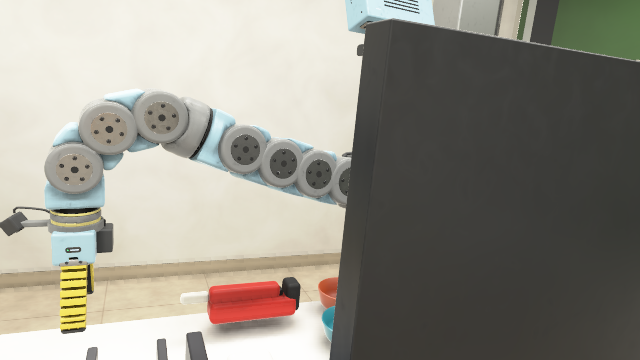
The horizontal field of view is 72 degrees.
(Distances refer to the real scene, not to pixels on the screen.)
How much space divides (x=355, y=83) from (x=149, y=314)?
200.2 centimetres

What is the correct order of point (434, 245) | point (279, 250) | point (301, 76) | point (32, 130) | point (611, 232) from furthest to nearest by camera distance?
1. point (279, 250)
2. point (301, 76)
3. point (32, 130)
4. point (611, 232)
5. point (434, 245)

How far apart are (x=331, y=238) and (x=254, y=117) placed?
1099 mm

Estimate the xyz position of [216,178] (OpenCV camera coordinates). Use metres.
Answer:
(-0.689, -0.010, 2.910)

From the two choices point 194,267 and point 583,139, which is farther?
point 194,267

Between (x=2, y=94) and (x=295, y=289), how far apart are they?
2.264 m

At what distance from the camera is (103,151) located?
580mm

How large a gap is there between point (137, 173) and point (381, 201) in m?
2.674

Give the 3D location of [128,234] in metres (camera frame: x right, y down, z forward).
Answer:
(-1.217, 0.346, 2.780)

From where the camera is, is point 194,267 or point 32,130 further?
point 194,267

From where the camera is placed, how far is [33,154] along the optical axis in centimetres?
248.6

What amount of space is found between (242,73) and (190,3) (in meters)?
0.503

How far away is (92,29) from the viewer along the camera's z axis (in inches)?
96.73

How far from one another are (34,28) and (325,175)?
2376 millimetres

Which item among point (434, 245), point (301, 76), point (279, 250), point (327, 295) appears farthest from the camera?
point (279, 250)

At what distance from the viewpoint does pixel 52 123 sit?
2.487m

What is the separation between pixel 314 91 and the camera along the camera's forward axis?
9.937ft

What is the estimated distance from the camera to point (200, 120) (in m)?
0.632

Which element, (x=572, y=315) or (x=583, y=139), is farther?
(x=572, y=315)

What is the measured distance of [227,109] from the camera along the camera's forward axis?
2.835 m

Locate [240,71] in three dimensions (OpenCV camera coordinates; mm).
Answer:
(-511, -697, 2812)

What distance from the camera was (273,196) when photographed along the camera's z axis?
309.1cm

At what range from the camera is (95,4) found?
2.436 metres
